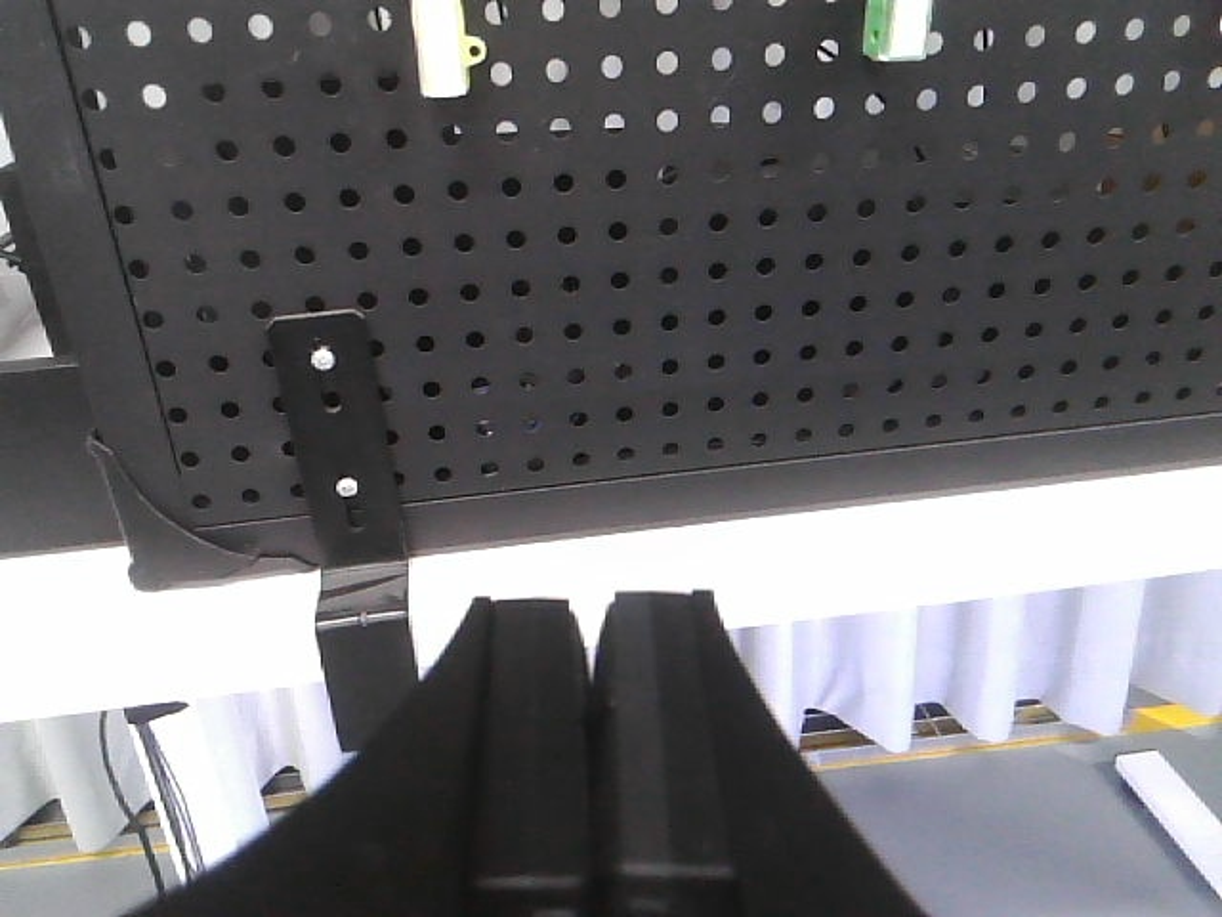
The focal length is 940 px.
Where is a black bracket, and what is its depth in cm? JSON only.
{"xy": [340, 469], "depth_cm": 31.2}
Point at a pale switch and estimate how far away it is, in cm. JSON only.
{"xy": [443, 46], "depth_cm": 25.2}
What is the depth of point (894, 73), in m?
0.28
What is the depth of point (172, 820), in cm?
67.3
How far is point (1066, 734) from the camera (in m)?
1.37
